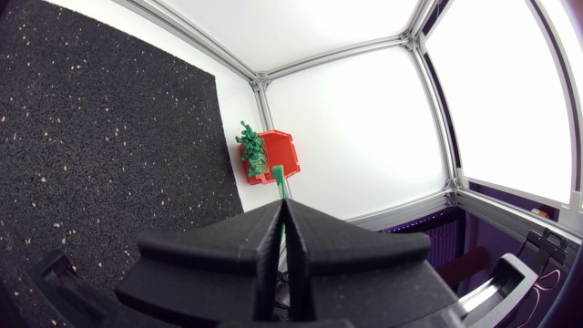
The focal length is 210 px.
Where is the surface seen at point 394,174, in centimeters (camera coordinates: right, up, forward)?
(47.4, -11.0, 77.8)

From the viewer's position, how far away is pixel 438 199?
68.3cm

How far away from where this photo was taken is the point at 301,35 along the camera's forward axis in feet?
2.17

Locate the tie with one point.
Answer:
[280, 186]

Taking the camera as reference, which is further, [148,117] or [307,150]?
[307,150]

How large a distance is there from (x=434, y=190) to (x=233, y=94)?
3.022 ft

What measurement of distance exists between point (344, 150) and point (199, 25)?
27.92 inches

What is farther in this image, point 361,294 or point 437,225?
point 437,225

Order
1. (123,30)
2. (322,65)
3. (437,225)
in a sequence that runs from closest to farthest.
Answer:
(123,30) → (322,65) → (437,225)

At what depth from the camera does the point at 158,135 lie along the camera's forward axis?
1.019 feet

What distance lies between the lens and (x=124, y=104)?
0.803 ft

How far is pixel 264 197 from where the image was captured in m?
0.70

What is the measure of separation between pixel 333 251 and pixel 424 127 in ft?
3.05

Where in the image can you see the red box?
(272, 157)

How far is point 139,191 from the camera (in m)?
0.24

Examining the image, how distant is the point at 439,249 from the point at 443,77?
2752mm

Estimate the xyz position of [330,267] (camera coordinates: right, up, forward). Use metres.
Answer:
(0.010, -0.024, 0.036)

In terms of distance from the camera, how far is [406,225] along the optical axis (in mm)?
2372

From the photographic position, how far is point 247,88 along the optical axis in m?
0.83
